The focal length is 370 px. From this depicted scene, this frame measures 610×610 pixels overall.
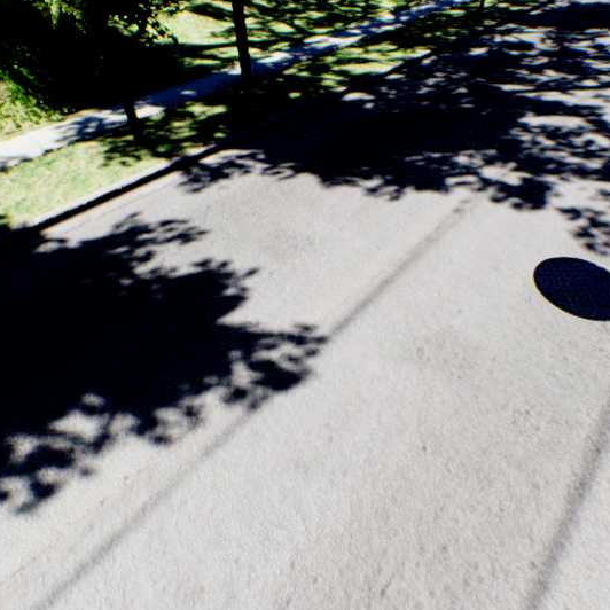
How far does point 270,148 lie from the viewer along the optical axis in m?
7.35

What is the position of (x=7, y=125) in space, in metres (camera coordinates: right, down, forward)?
(-6.49, -3.88, 8.23)

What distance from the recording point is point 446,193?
6.17 meters

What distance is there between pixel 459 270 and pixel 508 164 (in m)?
3.13

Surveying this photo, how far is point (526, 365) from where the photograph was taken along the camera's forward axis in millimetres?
3970

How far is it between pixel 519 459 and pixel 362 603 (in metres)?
1.88

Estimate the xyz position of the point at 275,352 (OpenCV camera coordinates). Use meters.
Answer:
(-0.33, 0.55, 4.14)

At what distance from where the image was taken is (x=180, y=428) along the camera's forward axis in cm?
357

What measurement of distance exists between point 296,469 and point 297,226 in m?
3.60

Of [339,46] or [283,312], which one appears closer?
[283,312]

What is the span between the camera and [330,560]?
282cm

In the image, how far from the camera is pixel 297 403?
3.72 metres

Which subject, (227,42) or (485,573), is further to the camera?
(227,42)

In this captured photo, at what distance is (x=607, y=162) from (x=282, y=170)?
5814 mm

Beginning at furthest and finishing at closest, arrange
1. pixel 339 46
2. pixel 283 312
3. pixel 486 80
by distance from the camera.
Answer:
pixel 339 46
pixel 486 80
pixel 283 312

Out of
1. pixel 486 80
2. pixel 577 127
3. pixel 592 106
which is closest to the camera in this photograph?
pixel 577 127

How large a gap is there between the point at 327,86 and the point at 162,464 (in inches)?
354

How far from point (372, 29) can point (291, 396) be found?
1303 cm

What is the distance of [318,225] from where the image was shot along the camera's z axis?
5.68 metres

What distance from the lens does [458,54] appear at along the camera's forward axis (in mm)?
10773

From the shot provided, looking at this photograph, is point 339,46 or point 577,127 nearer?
point 577,127

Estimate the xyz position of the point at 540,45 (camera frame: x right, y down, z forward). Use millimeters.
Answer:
(6883, -7540, 11136)

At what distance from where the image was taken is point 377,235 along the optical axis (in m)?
5.48
